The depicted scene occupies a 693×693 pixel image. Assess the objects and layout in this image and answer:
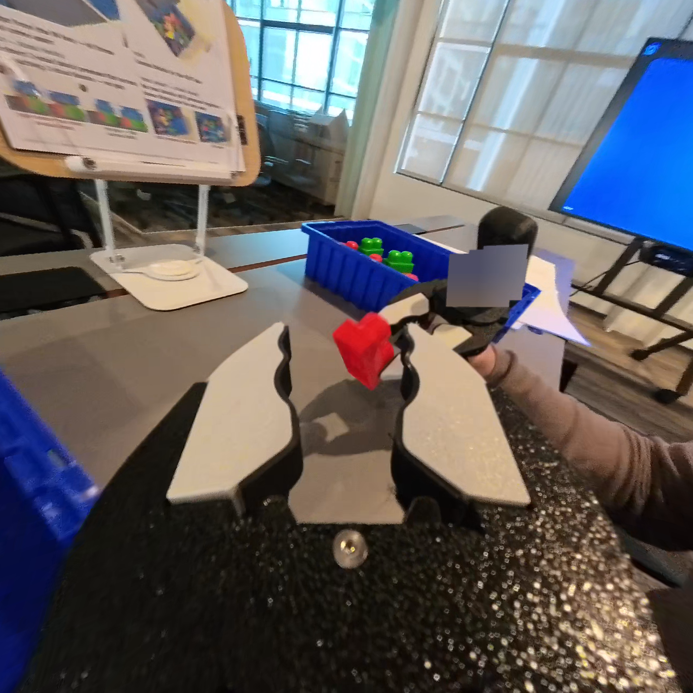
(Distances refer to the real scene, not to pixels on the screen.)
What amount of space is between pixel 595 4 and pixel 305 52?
3.495m

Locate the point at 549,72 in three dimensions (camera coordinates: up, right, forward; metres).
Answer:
(2.815, 2.084, 2.985)

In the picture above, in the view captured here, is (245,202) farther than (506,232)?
Yes

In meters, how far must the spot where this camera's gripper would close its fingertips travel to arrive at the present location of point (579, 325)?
3.751

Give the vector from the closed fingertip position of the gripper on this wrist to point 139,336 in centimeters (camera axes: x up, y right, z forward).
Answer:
(0.3, -25.9, 21.9)

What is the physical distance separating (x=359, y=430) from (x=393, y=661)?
290 millimetres

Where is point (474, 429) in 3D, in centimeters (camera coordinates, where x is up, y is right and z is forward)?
(-2.2, 3.4, 7.6)

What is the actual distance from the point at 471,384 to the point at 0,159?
183.0 centimetres

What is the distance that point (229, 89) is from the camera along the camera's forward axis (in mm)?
449

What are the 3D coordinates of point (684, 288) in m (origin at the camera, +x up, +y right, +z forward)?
(0.408, 2.364, 2.036)

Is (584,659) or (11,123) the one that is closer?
(584,659)

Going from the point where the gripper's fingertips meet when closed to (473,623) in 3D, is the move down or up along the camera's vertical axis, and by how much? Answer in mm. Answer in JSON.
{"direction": "down", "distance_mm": 49}

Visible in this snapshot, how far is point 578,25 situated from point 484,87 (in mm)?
842

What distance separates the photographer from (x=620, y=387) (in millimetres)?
2128

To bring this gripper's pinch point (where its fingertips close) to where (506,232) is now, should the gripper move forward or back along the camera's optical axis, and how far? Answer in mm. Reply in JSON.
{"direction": "forward", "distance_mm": 88}

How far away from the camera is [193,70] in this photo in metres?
0.404

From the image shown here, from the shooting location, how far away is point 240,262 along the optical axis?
60.3 cm

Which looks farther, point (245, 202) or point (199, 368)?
point (245, 202)

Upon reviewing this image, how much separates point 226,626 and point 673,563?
588mm

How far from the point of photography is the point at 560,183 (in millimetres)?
3227

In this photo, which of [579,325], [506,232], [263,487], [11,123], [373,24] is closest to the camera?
[263,487]

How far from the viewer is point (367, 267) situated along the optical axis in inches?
19.94

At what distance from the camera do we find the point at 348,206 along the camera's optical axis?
437.3 cm

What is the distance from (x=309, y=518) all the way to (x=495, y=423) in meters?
0.215

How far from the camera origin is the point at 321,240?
1.798 ft

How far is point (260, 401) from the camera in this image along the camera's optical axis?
84mm

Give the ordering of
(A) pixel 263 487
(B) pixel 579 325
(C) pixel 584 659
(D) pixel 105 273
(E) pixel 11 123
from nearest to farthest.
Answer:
(C) pixel 584 659 → (A) pixel 263 487 → (E) pixel 11 123 → (D) pixel 105 273 → (B) pixel 579 325
